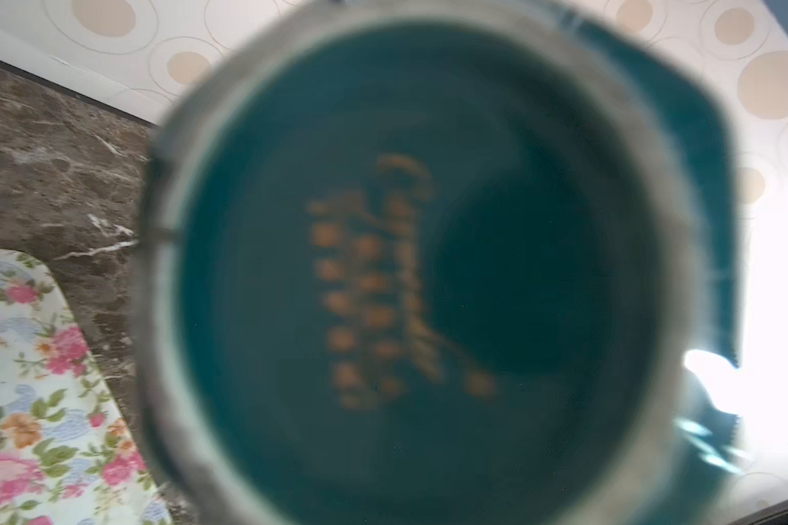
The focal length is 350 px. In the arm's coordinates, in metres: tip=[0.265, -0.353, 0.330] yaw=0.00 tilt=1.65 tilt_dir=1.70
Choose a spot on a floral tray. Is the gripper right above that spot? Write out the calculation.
Floral tray: pixel (58, 508)
Spot straight below the gripper: (435, 472)
Error right in the picture ≈ -0.019 m
Error up in the picture ≈ 0.118 m (measured in the arm's xy plane; from this camera angle, the point appears below the landing spot)
Picture right, in the arm's axes = (cos(yaw), sin(yaw)) = (cos(0.00), sin(0.00)) = (1.000, 0.000)
Picture up, in the arm's axes = (-sin(yaw), cos(yaw)) = (0.000, 1.000)
Move = error right × picture right + error up × picture up = -0.019 × (1.000, 0.000) + 0.118 × (0.000, 1.000) = (-0.019, 0.118) m
Target = tip + move = (0.265, -0.353) + (-0.019, 0.118) = (0.246, -0.235) m
Distance to move = √((-0.019)² + 0.118²) = 0.120 m
Lined up (within 0.02 m)? 0.120 ≥ 0.02, so no
